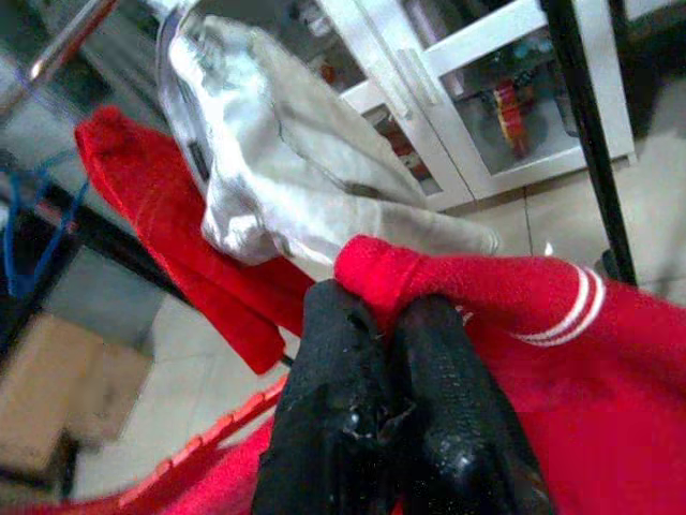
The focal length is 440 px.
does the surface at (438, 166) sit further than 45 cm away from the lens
Yes.
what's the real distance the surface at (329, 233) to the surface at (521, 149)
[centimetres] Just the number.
74.3
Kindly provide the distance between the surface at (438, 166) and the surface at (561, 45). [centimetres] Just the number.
56.3
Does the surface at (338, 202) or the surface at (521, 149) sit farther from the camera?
surface at (521, 149)
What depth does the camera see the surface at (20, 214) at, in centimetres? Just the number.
55.7
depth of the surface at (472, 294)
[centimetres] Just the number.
8.1
